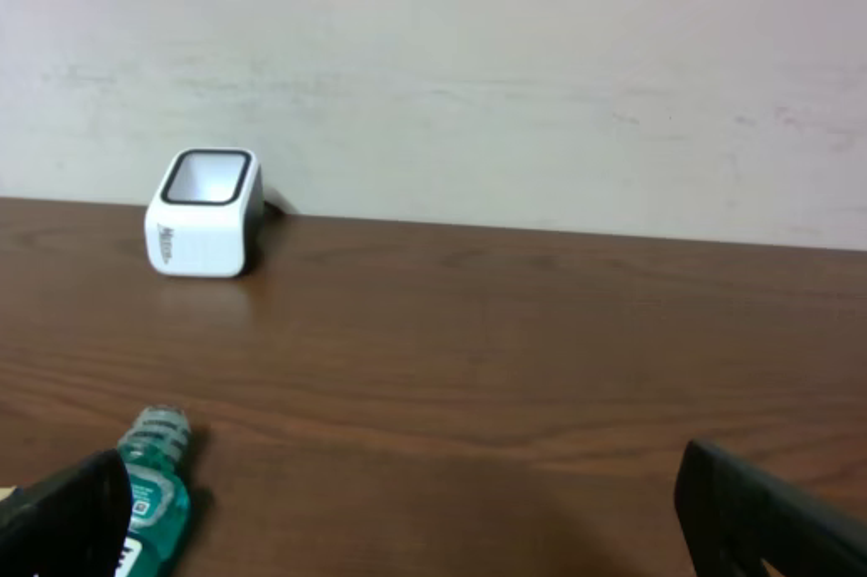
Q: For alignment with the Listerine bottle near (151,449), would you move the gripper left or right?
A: left
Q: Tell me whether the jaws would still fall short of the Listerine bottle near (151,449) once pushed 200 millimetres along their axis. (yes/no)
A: no
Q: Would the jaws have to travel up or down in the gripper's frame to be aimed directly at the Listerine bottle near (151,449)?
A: down
